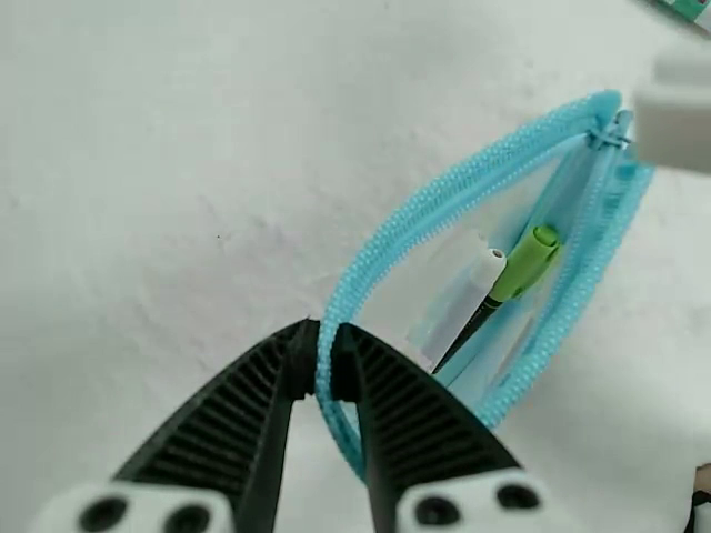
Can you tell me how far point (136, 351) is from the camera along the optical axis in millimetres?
313

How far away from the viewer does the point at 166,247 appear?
321mm

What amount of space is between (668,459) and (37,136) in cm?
44.1

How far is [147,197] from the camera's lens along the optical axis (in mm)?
327

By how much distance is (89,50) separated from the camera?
1.130 feet

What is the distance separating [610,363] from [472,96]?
0.184m

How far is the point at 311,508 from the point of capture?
0.293 m

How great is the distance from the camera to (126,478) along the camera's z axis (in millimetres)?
81

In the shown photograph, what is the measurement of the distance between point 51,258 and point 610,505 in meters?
0.370

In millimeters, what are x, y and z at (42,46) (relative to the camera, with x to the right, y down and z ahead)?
(-217, -151, 347)

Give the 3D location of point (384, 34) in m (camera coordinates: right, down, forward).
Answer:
(0.019, -0.152, 0.333)

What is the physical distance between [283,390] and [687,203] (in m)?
0.297

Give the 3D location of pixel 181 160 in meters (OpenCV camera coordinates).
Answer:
(-0.114, -0.068, 0.329)

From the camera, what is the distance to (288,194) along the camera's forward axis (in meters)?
0.321

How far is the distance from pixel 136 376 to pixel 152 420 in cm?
2.8

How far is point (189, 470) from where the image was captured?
8.4cm

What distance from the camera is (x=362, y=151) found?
32.2cm

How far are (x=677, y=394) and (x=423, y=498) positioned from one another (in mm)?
280
